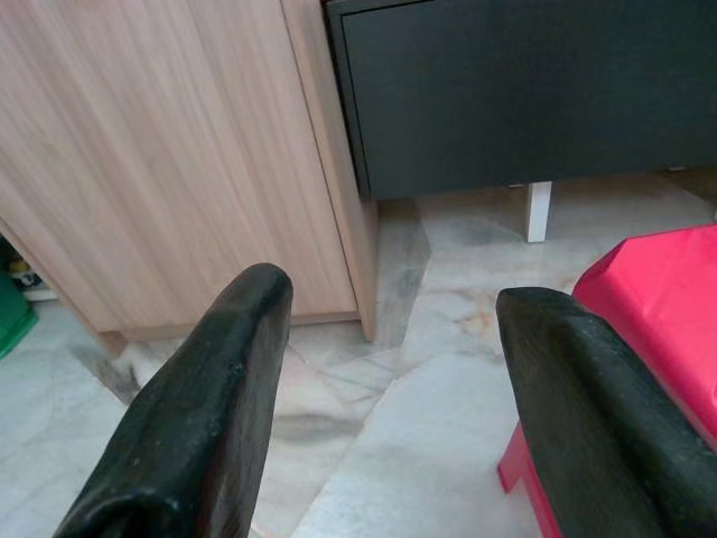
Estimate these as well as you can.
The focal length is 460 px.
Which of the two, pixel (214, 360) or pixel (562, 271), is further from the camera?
pixel (562, 271)
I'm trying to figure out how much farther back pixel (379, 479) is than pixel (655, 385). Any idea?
about 61.9 centimetres
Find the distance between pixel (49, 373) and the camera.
about 94.8 centimetres
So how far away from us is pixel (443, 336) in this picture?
about 86.6 centimetres
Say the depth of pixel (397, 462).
about 69.7 centimetres
